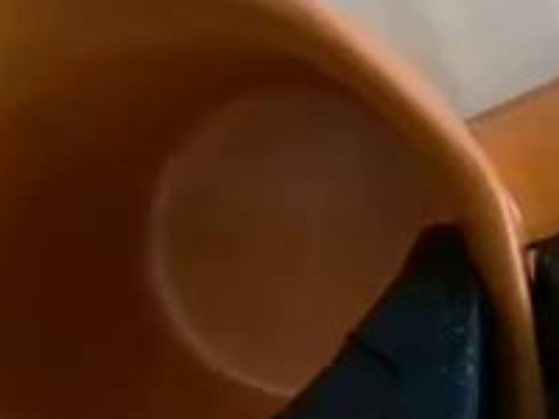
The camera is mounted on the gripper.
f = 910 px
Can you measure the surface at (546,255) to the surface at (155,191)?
I get 0.070 m.
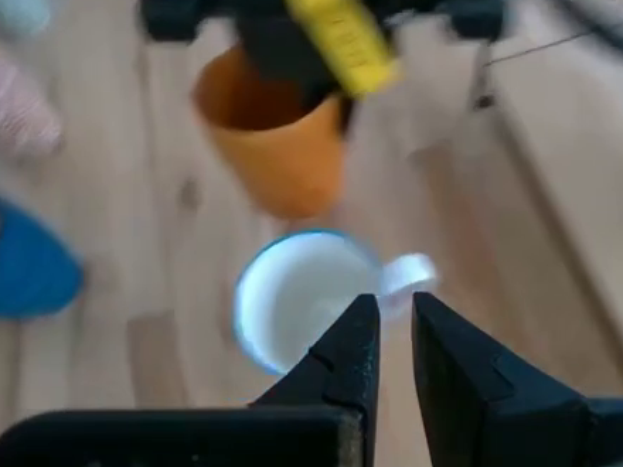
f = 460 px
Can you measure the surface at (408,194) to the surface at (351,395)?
I get 0.332 m.
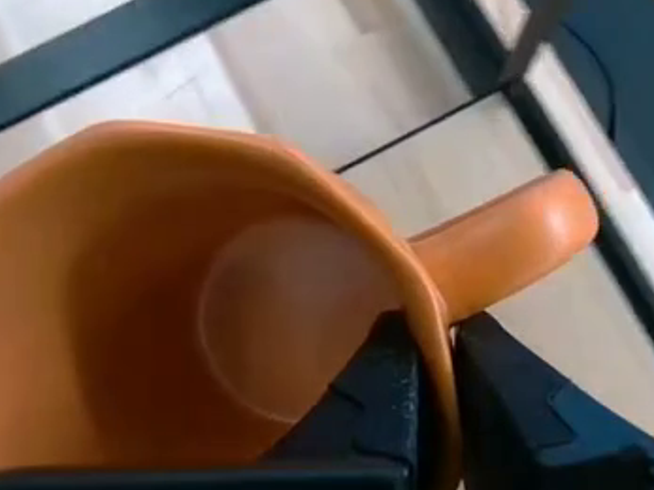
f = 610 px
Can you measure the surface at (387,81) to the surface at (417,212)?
I get 0.085 m.
